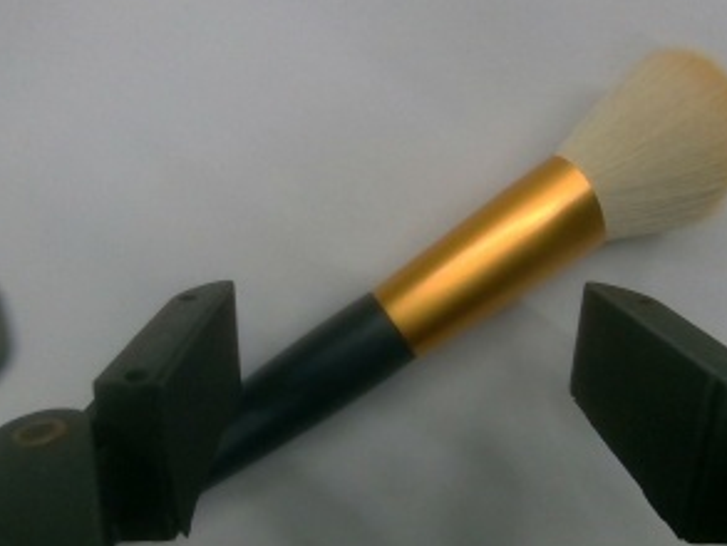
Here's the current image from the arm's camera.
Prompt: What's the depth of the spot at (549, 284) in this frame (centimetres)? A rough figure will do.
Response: 13 cm.

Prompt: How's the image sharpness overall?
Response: Slightly soft and blurry

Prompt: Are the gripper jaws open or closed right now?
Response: Open

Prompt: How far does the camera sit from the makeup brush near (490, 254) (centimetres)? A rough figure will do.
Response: 11 cm.

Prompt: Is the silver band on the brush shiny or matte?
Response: The band on the brush is gold, not silver, and it has a shiny metallic finish.

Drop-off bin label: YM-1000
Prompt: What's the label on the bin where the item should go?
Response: The drop-off bin is labelled YM-1000.

